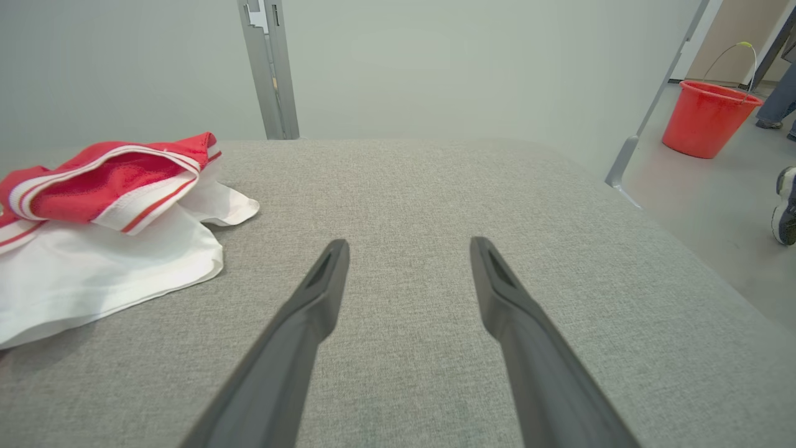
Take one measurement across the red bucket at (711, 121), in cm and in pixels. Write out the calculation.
Physical span ≈ 33.6 cm
Endpoints: (700, 157), (723, 87)
Span in pixels = sqrt((723 - 700)^2 + (157 - 87)^2) = 74 px
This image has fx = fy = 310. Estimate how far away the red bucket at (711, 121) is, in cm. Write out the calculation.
Distance from the camera = focal length * physical span / span in pixels = 310 * 33.6 / 74 = 140.8 cm
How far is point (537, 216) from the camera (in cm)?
29.6
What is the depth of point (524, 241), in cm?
26.4
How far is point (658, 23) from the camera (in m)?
0.713
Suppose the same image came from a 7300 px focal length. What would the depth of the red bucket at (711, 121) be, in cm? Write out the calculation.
Distance from the camera = focal length * physical span / span in pixels = 7300 * 33.6 / 74 = 3314.6 cm
